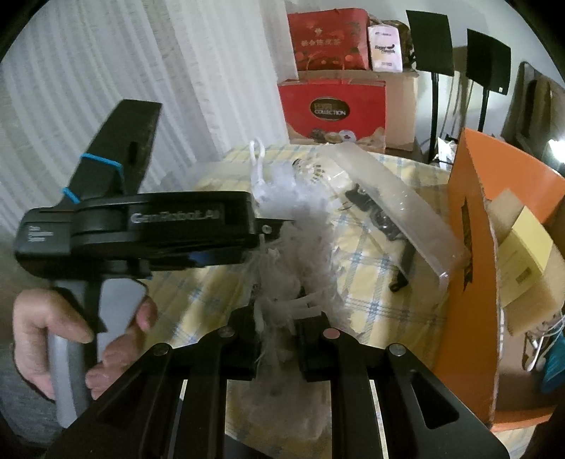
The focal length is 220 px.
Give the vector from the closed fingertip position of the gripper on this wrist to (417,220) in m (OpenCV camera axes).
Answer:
(0.108, -0.047, 0.013)

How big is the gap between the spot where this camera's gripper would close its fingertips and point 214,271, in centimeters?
12.2

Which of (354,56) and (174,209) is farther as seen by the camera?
(354,56)

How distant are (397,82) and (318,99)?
243mm

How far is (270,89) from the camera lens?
1.476 feet

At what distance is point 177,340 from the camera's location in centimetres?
18.4

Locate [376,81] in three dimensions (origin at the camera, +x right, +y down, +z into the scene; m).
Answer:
(0.270, -0.411, 0.431)

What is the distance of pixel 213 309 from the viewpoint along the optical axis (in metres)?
0.201

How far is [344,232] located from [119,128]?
0.722 ft

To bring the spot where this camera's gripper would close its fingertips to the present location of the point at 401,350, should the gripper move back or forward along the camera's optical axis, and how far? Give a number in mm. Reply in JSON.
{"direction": "back", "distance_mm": 65}

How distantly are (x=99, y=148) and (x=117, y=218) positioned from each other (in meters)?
0.055

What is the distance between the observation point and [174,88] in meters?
0.319

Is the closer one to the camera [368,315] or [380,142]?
[368,315]

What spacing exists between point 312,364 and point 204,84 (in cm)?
42.7

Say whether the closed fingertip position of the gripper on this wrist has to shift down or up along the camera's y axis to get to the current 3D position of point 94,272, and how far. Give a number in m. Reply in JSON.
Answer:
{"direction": "up", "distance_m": 0.020}

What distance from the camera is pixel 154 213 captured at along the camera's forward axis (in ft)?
0.222

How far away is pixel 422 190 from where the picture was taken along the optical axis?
23.7 centimetres

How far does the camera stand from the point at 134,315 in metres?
0.094

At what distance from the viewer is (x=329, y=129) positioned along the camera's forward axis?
0.579 meters

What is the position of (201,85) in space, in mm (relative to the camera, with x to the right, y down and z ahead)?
(-136, -273, 313)

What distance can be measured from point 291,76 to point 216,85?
34.4cm

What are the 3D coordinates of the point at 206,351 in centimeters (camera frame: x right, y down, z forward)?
(-2.5, 4.1, 6.7)

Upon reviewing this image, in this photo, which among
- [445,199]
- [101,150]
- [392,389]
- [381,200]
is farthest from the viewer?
[445,199]

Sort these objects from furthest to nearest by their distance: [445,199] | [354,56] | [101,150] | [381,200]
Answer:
[354,56], [445,199], [381,200], [101,150]

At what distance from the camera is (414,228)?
141mm

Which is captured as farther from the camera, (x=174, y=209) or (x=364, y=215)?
(x=364, y=215)

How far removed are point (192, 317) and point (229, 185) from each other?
8.34 inches
